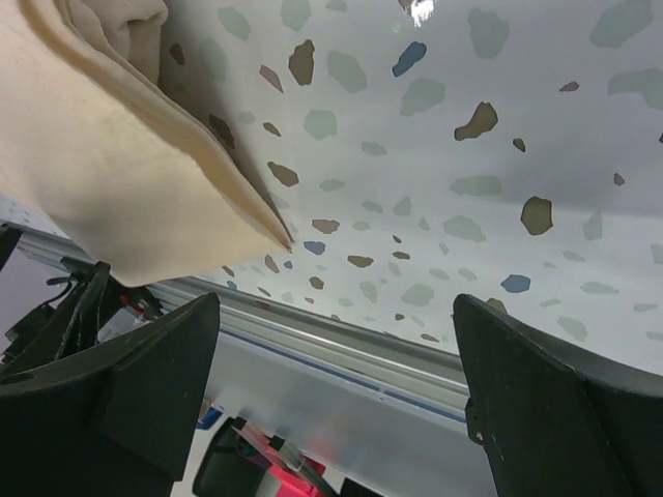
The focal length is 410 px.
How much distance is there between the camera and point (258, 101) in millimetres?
192

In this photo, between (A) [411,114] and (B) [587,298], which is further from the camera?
(B) [587,298]

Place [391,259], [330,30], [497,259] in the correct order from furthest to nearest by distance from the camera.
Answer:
[391,259]
[497,259]
[330,30]

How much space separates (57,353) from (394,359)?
0.23 meters

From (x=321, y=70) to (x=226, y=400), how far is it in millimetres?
805

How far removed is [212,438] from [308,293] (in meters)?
2.39

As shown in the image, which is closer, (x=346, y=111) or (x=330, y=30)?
(x=330, y=30)

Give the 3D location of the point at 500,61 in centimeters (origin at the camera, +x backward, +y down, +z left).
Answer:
(-12.8, -6.2, -5.1)

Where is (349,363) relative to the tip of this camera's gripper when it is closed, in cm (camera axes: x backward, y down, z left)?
(-22.6, 8.3, -1.0)

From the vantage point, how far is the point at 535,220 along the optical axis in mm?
167

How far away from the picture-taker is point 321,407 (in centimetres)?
52.6

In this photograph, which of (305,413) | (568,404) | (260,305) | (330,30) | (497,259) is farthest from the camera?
(305,413)

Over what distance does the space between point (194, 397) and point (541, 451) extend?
95mm

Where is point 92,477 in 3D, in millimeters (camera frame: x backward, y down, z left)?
(-74, 41, 46)

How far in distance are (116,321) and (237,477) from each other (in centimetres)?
201.1

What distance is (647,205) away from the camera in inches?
5.50

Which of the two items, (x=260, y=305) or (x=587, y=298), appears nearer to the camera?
(x=587, y=298)

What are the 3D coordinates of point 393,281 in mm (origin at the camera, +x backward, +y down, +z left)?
(-248, 16, -32)

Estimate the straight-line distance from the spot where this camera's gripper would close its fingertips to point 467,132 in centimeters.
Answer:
8.1

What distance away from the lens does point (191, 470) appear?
2380 millimetres

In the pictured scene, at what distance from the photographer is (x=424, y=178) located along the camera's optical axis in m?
0.18

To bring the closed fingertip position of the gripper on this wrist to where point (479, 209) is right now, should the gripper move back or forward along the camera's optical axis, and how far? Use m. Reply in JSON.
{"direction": "forward", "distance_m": 0.027}

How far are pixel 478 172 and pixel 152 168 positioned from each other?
14.7 cm

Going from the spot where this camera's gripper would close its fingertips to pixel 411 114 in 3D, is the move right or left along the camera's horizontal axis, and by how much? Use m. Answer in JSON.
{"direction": "right", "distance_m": 0.029}

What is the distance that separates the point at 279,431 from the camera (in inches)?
32.07

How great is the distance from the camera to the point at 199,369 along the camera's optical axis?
0.13 metres

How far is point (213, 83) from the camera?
198mm
